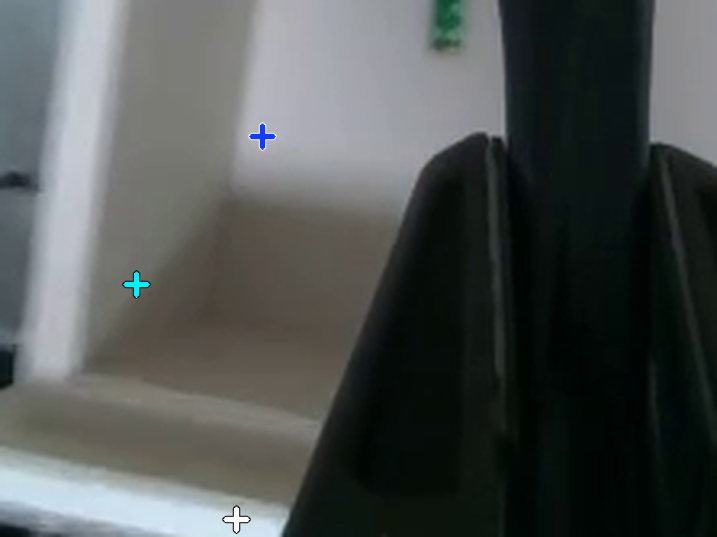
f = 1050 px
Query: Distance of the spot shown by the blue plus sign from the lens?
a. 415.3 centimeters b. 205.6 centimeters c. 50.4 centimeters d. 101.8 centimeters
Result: c
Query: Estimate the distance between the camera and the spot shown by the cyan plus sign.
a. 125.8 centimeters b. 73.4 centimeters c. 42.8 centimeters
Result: c
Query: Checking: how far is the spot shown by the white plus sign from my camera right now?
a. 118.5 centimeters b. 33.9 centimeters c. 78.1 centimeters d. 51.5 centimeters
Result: b
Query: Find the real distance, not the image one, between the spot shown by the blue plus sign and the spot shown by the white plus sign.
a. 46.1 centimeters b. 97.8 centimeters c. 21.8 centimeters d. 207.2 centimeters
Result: c
